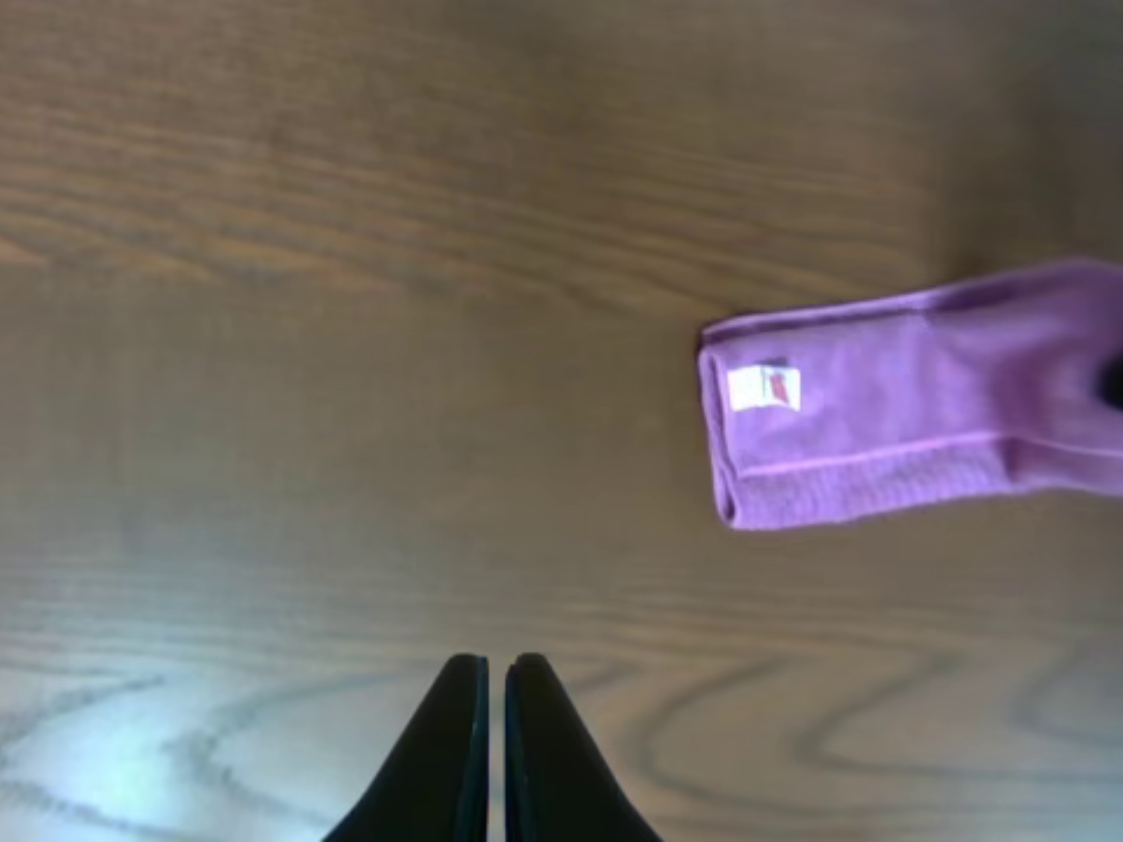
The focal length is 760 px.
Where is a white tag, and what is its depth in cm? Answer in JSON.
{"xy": [759, 384], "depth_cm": 40.8}
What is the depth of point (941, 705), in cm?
42.6
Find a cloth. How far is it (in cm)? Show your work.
Pixel: (899, 401)
Edge pixels: (963, 284), (981, 494)
Size in the image = √((981 − 963)² + (494 − 284)²) = 211 px
Actual size ≈ 12.3 cm
Depth = focal length × actual size / size in the image = 760 × 12.3 / 211 = 44.3 cm
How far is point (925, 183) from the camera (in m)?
0.444
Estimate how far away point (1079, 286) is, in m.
0.443
